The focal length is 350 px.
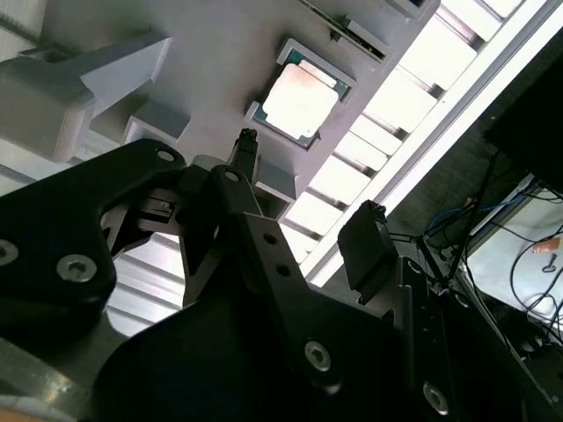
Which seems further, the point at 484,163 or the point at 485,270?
the point at 485,270

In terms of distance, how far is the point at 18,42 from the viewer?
24.1cm

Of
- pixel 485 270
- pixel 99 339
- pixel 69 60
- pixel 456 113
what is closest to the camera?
pixel 99 339

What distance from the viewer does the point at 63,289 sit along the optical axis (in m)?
0.057

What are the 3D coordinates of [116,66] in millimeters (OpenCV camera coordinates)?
(-78, -68, 164)

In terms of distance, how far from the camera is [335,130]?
0.270 meters

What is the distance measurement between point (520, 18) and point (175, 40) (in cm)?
23.5

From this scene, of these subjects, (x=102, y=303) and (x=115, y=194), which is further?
(x=115, y=194)

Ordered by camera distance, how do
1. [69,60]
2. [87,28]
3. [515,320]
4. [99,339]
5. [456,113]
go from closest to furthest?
[99,339] < [69,60] < [87,28] < [456,113] < [515,320]

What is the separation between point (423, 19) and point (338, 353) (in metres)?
0.237

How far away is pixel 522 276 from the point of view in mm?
1330

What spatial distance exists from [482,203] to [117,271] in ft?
4.233

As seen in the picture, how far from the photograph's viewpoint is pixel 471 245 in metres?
1.252

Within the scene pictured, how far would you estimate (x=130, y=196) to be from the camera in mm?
88

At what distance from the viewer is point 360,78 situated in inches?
9.77

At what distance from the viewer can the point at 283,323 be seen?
66 millimetres

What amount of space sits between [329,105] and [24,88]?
7.04 inches

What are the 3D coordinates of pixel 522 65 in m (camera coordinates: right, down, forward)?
(0.176, -0.105, 0.251)

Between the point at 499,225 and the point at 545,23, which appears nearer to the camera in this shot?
the point at 545,23

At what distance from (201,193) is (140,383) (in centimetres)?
6.1

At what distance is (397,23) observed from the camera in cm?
22.9

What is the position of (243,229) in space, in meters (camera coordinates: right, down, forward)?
(-0.009, 0.005, 0.087)

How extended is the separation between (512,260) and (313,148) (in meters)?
1.340
